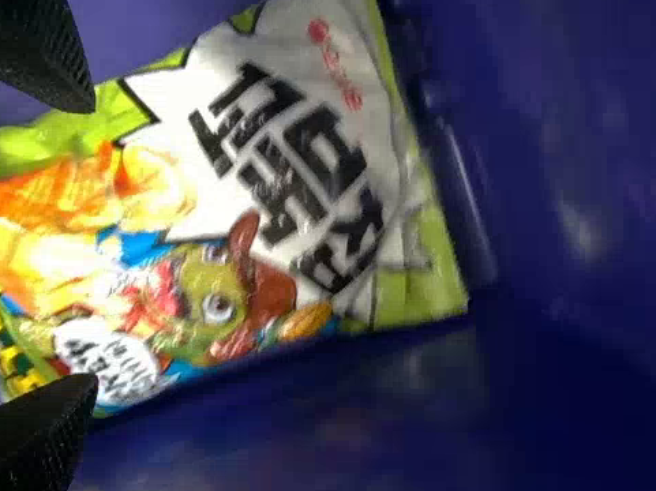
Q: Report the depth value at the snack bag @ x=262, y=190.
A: 21.9 centimeters
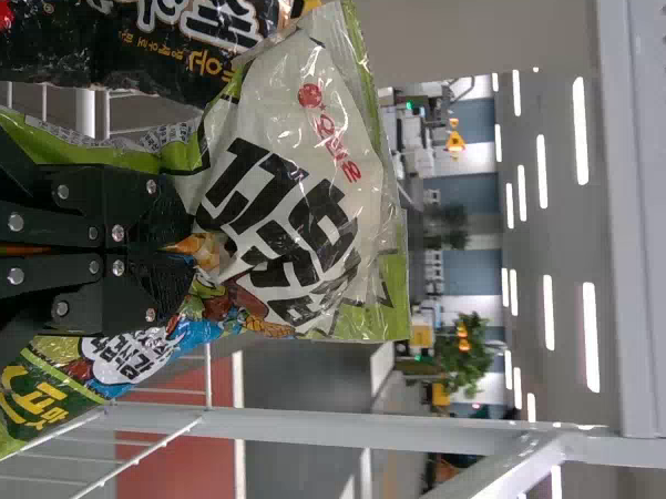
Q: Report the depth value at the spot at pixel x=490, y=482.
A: 17.9 centimeters
